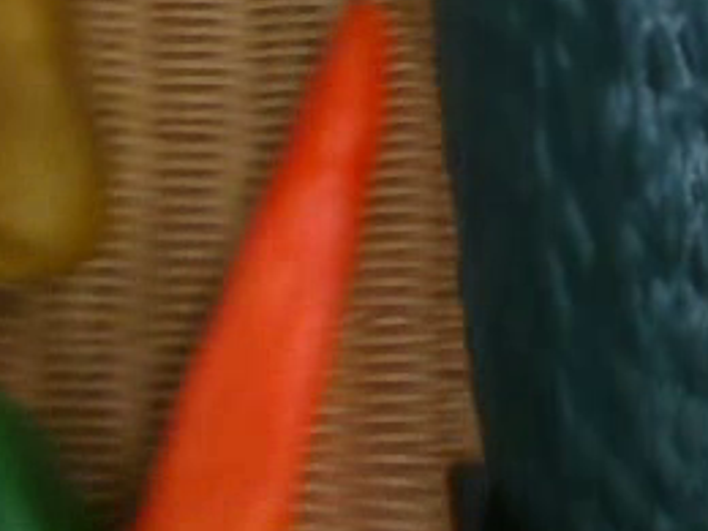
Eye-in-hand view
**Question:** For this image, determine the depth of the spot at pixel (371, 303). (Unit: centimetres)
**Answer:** 44.5

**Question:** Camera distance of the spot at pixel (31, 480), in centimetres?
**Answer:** 40.2

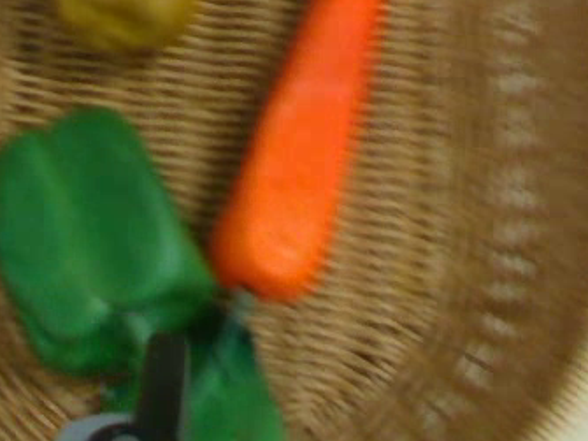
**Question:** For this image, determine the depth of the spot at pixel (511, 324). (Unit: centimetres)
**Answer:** 36.6

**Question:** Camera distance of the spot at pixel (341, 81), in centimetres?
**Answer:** 38.1

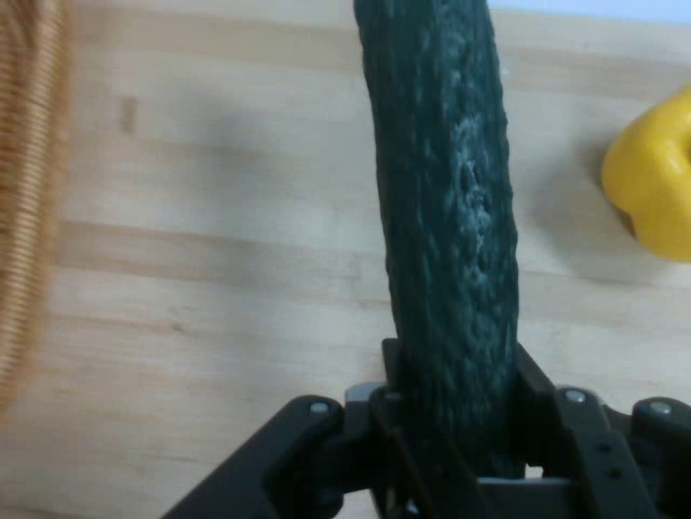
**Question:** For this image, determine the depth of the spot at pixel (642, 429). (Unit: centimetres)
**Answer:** 13.8

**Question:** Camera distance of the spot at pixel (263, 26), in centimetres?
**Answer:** 35.3

